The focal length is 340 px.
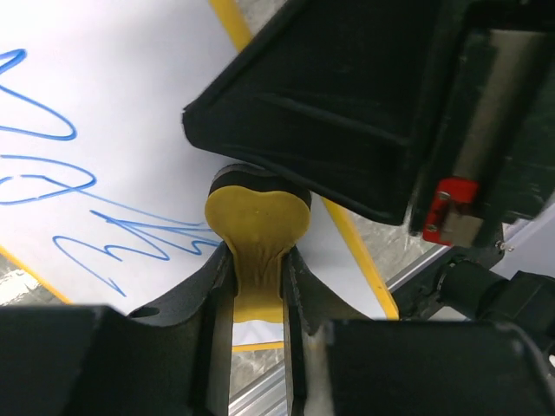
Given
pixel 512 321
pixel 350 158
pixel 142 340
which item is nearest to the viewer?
pixel 142 340

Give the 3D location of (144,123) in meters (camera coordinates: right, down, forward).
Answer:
(-0.050, -0.033, 0.128)

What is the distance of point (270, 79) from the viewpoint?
0.311 feet

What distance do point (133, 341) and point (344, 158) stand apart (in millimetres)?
75

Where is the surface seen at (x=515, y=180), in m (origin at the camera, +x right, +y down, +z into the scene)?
(0.044, -0.005, 0.061)

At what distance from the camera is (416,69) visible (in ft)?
0.253

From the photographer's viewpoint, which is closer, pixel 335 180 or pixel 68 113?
pixel 335 180

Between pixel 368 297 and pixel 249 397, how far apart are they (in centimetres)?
26.5

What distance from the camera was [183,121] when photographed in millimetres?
118

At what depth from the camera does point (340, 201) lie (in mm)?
97

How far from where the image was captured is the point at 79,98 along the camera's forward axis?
12.5 centimetres

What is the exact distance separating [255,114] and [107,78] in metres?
0.059

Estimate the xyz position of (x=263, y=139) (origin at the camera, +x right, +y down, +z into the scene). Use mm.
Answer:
(-4, -22, 107)

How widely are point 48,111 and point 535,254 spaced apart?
0.649 meters

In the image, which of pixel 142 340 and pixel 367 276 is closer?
pixel 142 340

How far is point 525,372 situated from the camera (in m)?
0.032

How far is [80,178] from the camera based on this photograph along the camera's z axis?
14.6 centimetres

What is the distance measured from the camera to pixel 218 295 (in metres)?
0.090

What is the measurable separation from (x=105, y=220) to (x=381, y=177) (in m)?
0.129

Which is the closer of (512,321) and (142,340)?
(142,340)

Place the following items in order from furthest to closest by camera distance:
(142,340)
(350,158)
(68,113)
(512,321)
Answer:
(512,321), (68,113), (350,158), (142,340)

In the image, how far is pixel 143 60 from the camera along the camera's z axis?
112mm

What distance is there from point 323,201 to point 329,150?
37mm
